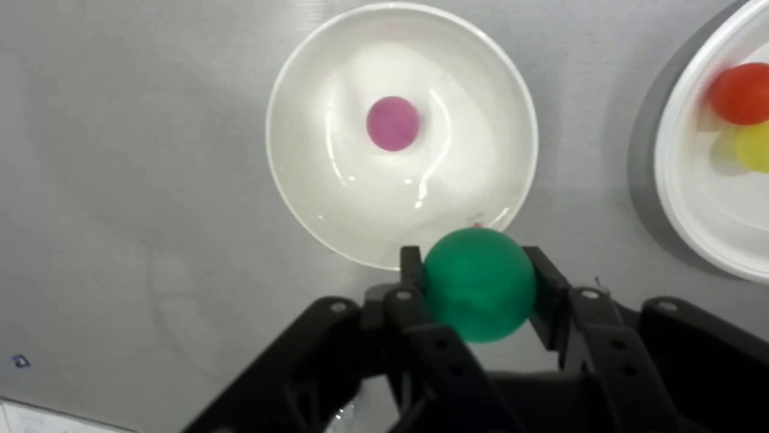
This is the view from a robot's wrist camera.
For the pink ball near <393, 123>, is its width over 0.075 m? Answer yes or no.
No

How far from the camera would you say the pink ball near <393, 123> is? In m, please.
About 0.314 m

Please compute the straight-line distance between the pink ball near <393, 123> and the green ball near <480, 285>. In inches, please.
About 7.7 in

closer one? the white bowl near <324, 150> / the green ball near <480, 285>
The green ball

